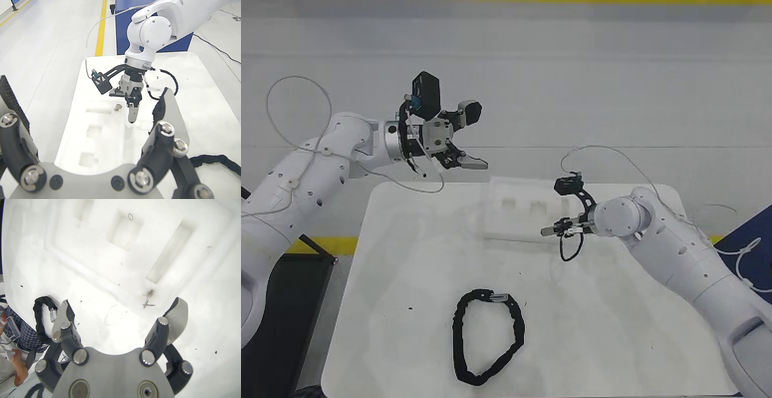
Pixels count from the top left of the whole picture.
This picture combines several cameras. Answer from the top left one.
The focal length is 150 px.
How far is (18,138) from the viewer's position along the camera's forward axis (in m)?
0.071

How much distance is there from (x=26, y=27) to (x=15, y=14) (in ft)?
3.844

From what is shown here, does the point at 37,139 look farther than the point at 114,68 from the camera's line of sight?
Yes

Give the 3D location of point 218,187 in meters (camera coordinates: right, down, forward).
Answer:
(0.255, 0.227, 0.441)

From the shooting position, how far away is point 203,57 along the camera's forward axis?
69.13 inches

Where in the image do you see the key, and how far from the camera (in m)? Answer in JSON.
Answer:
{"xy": [118, 107], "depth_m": 0.551}

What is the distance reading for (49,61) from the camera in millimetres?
1745

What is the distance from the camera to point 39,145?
109.7 centimetres

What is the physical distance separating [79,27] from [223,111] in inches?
91.92

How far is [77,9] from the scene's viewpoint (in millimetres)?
2752

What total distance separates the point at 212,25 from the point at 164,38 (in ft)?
7.706

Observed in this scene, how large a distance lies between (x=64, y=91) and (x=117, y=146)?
1136mm

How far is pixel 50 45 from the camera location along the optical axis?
197.3 centimetres

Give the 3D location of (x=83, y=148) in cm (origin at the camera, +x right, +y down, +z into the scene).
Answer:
(-11.6, 15.4, 46.2)

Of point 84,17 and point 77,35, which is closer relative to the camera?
point 77,35

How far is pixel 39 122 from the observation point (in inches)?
47.73

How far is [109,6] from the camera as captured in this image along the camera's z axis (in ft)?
9.063

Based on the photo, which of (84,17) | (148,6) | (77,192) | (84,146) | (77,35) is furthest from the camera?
(84,17)
